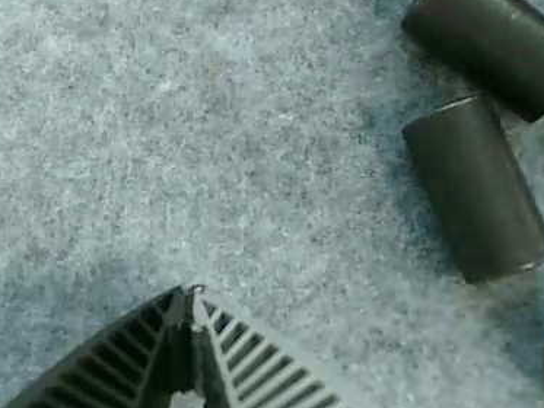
Q1. What depth would a depth sensor at the camera report for point (355, 88) (metres)?
A1. 0.144m

Q2. What depth would a depth sensor at the camera report for point (528, 300) (metres)?
A2. 0.139m

Q3. What depth would a depth sensor at the camera report for point (512, 359) (metres)?
A3. 0.138m

Q4. What depth would a depth sensor at the camera report for point (25, 79) (metres)?
A4. 0.144m

Q5. What depth would a depth sensor at the camera report for point (228, 158) (metres)?
A5. 0.142m

Q6. What depth would a depth sensor at the camera report for point (537, 98) (metres)?
A6. 0.133m

Q7. If I'm looking through this camera, how far away is point (419, 143) (metres)?
A7. 0.133m

Q8. Measure the straight-line distance from point (528, 300) to point (537, 98). Measure in metres.
A8. 0.041m

